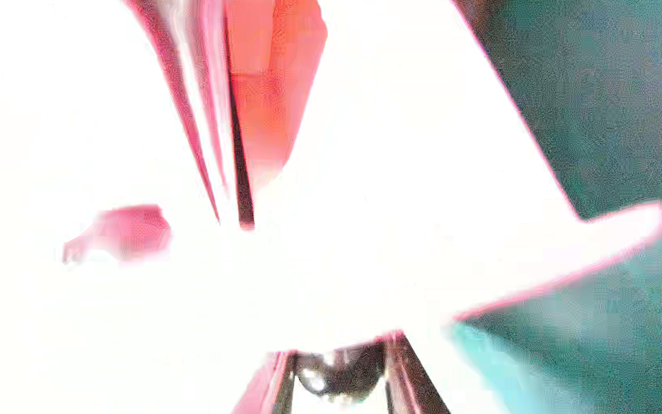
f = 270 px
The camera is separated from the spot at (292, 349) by 88 mm.
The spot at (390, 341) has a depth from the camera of 86 mm.
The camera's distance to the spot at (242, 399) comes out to 71 mm.
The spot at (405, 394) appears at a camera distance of 67 mm.
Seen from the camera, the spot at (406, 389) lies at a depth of 69 mm.
